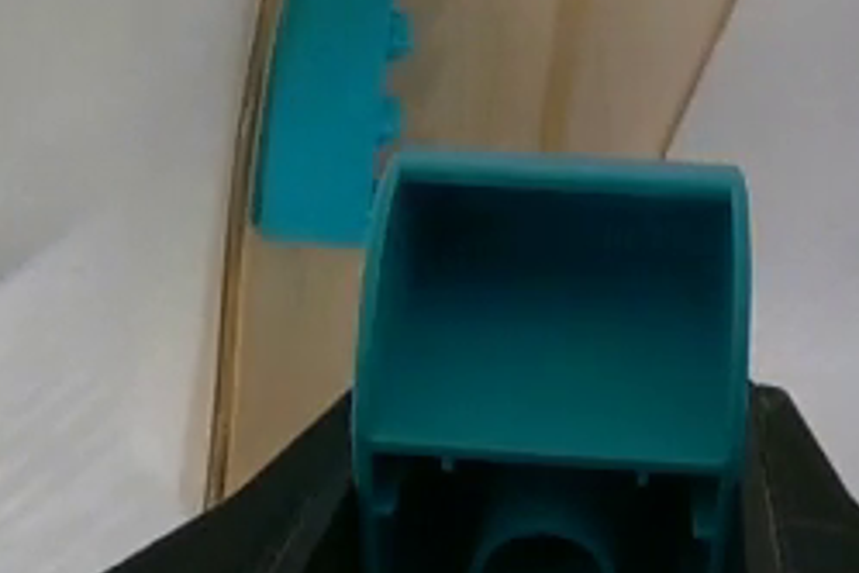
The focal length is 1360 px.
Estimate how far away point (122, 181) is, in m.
0.264
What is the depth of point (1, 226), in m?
0.258
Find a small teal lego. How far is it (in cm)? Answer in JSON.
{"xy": [332, 122], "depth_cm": 24.1}
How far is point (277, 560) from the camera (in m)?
0.096
